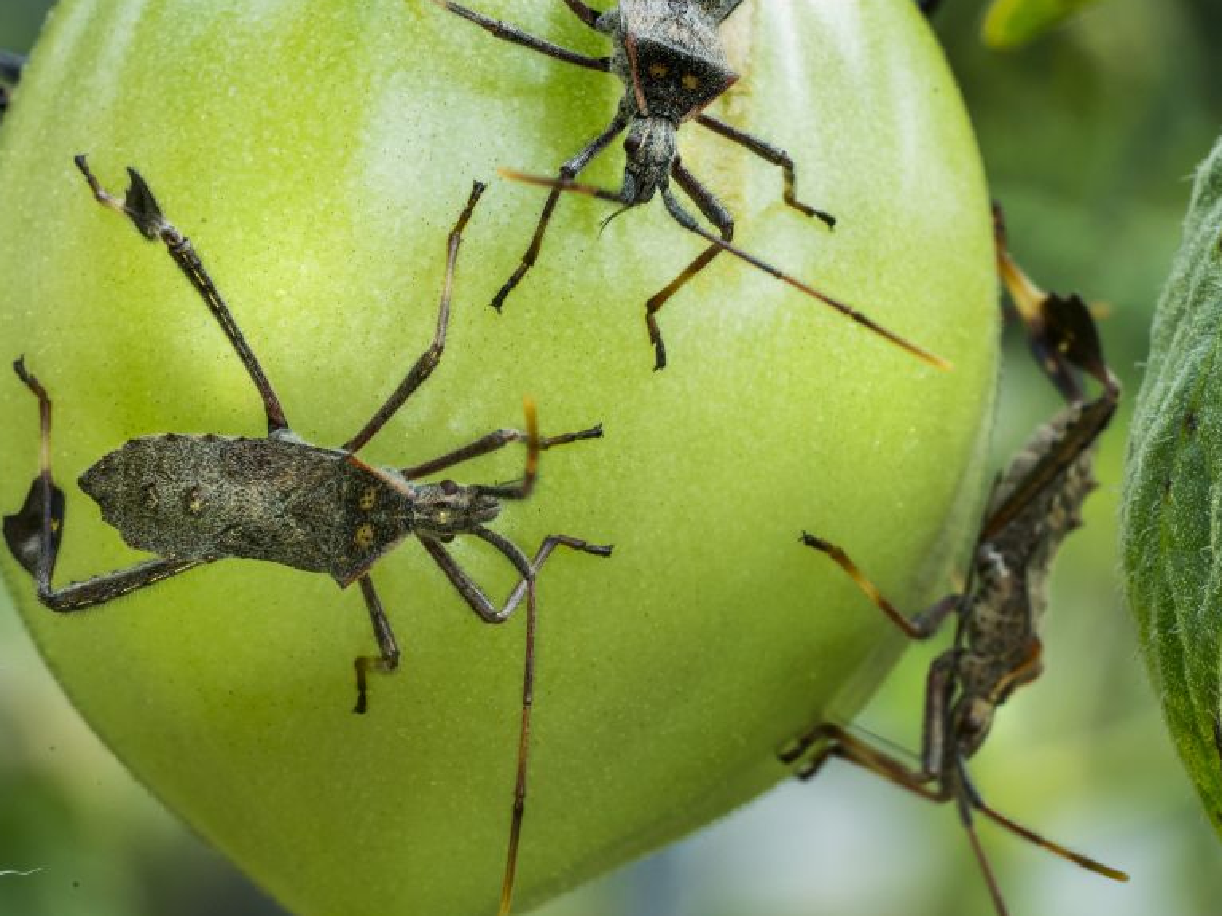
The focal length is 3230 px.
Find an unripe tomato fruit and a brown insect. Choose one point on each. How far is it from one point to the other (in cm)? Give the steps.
Unripe tomato fruit: pixel (344, 305), depth ≈ 14.4 cm
Brown insect: pixel (287, 494), depth ≈ 14.5 cm
Difference in the image plane ≈ 0.9 cm
Depth difference = 14.5 - 14.4 = 0.1 cm
Straight-line distance = sqrt(difference in the image plane^2 + depth difference^2) = sqrt(0.9^2 + 0.1^2) = 0.9 cm
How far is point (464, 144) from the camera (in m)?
0.15
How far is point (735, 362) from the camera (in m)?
0.15
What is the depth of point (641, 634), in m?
0.15
